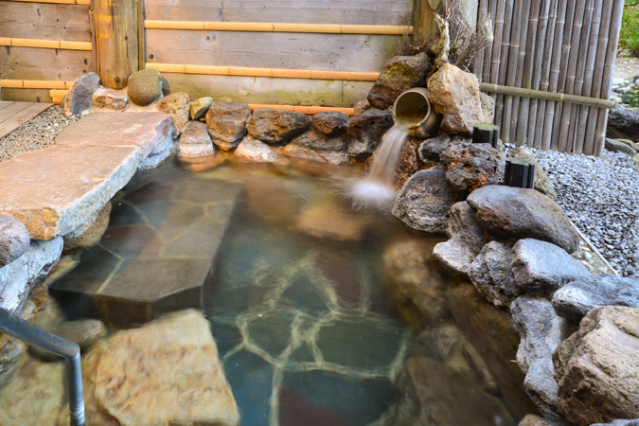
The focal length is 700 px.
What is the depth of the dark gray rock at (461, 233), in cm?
351.4
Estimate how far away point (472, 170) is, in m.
3.670
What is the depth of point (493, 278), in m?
3.127
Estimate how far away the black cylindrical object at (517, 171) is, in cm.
347.7
